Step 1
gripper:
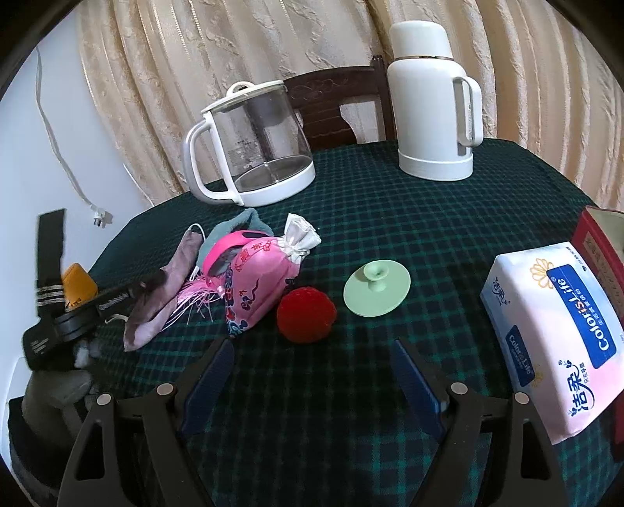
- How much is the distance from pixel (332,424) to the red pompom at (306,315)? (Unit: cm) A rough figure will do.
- 7 centimetres
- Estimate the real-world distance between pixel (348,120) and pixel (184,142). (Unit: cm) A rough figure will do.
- 48 centimetres
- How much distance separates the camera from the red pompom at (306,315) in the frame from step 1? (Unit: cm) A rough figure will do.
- 16 centimetres
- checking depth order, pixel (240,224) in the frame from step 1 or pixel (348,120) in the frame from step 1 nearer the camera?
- pixel (240,224) in the frame from step 1
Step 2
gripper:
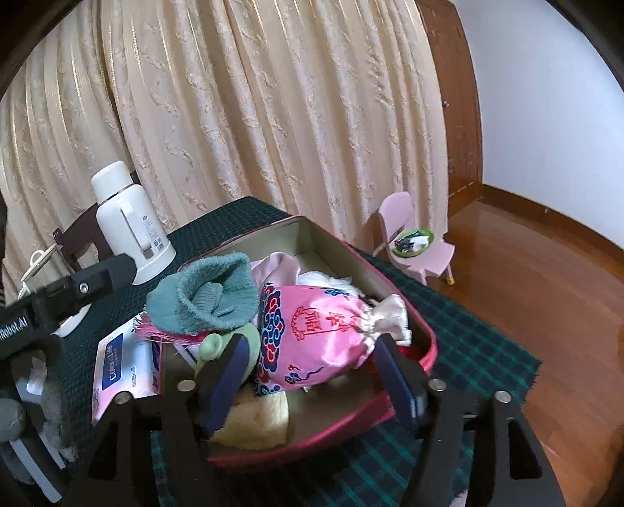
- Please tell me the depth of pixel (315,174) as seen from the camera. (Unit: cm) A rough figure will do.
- 82 centimetres
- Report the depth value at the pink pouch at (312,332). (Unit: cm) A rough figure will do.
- 13 centimetres
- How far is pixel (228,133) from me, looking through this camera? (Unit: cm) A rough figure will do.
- 64 centimetres
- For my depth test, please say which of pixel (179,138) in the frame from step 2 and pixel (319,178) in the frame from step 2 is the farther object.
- pixel (319,178) in the frame from step 2
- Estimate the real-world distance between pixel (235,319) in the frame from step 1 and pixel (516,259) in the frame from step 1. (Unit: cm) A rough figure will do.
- 21 centimetres
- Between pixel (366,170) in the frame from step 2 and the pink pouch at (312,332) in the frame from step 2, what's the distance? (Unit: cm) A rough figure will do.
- 98 centimetres
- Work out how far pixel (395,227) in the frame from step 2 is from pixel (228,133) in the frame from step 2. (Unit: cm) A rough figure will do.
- 81 centimetres
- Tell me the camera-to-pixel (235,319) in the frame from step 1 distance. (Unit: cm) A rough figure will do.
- 19 centimetres
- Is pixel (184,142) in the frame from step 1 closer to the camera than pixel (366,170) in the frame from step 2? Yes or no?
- yes
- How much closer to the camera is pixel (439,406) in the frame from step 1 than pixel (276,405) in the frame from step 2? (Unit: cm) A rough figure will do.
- 8 centimetres
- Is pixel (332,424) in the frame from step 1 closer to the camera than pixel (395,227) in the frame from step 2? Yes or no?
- yes
